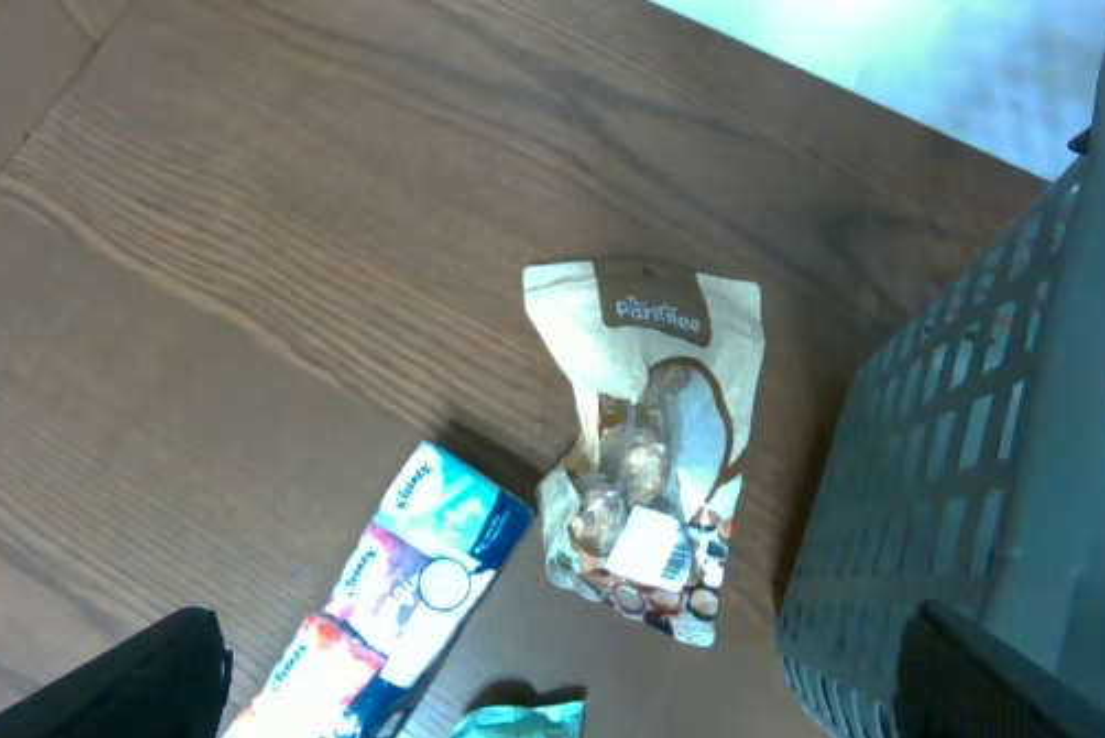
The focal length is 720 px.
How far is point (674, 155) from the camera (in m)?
0.491
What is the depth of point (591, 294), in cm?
42.4
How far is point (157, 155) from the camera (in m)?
0.496
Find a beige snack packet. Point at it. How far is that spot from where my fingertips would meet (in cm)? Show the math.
Where the fingertips would meet: at (500, 649), depth ≈ 9.5 cm
Beige snack packet: at (646, 322), depth ≈ 41.2 cm
Forward = object depth - fingertip depth = 41.2 - 9.5 = 31.7 cm
Right of the fingertips ≈ 8.1 cm
Down from the fingertips ≈ -7.6 cm
Total distance = √(forward² + right² + down²) = √(31.7² + 8.1² + (-7.6)²) = 33.6 cm
